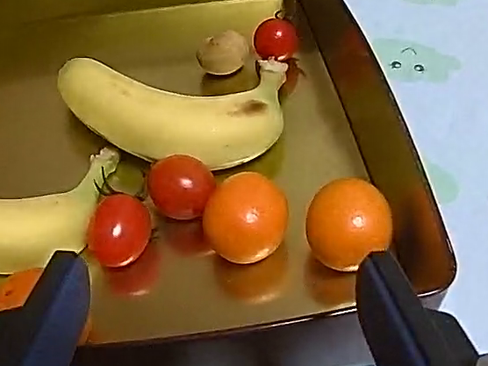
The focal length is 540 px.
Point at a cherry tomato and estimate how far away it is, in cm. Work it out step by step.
Position in the image: (181, 182)
Endpoints: (163, 214), (193, 156)
Size in the image = √((193 − 163)² + (214 − 156)²) = 65 px
Real size ≈ 2.8 cm
Depth = focal length × real size ÷ size in the image = 540 × 2.8 ÷ 65 = 23.3 cm
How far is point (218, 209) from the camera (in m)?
0.211
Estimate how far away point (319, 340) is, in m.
0.157
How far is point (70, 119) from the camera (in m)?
0.301
